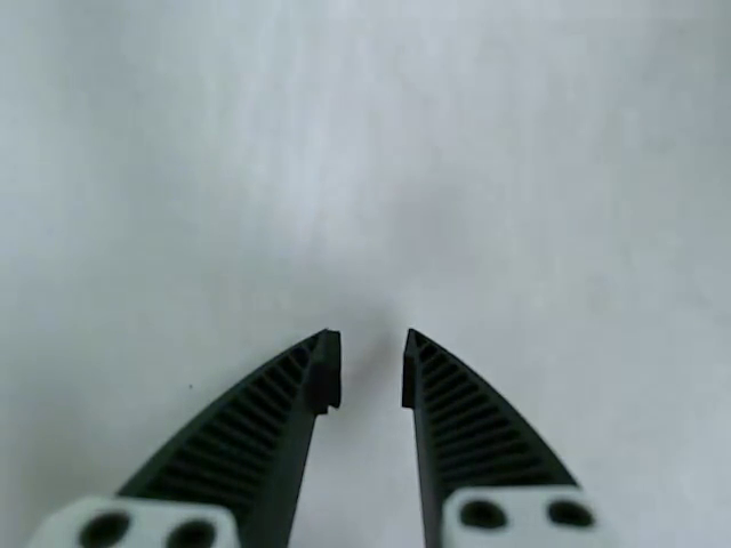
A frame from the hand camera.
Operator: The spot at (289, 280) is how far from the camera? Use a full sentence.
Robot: In camera coordinates, the spot at (289, 280) has a depth of 0.141 m.
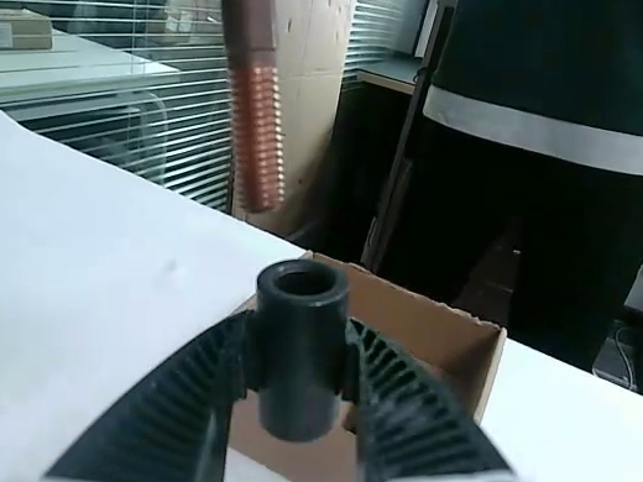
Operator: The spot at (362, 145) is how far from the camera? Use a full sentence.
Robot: In camera coordinates, the spot at (362, 145) has a depth of 1.679 m.
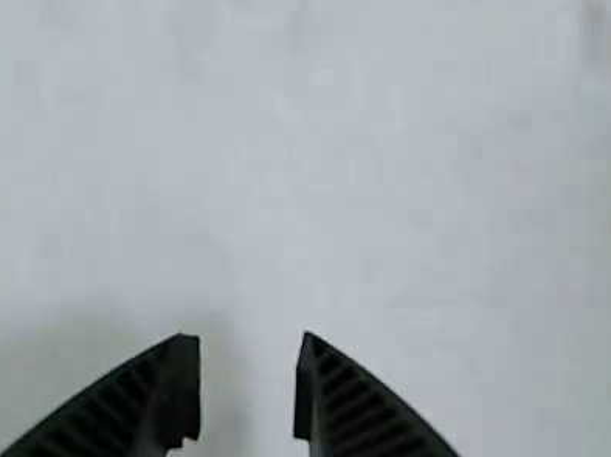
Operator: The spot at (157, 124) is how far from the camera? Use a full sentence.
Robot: In camera coordinates, the spot at (157, 124) has a depth of 0.151 m.
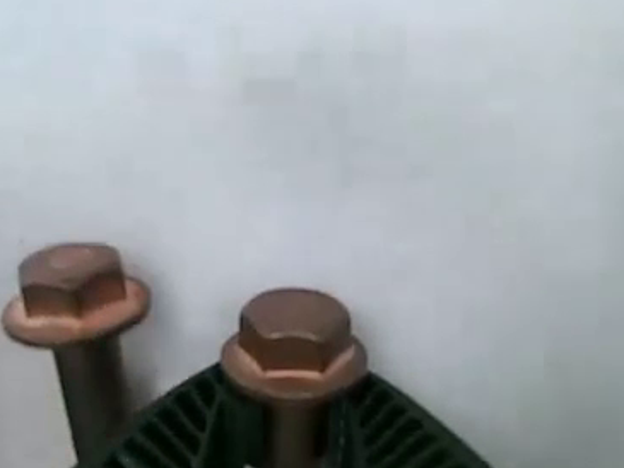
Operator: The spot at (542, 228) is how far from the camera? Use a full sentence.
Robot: In camera coordinates, the spot at (542, 228) has a depth of 0.120 m.
